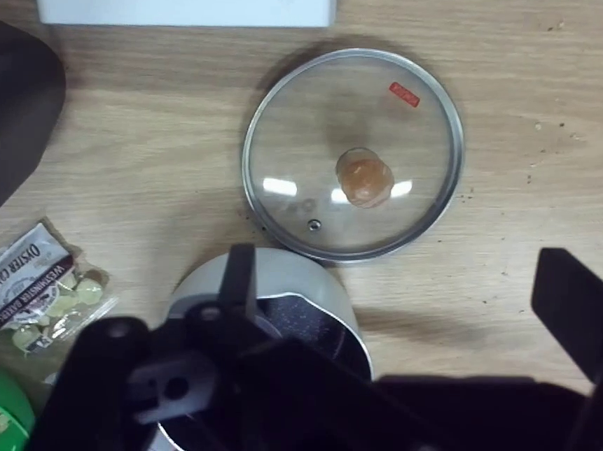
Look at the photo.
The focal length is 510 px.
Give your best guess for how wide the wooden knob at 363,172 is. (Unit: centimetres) 3.3
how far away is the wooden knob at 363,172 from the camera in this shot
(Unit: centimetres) 33.4
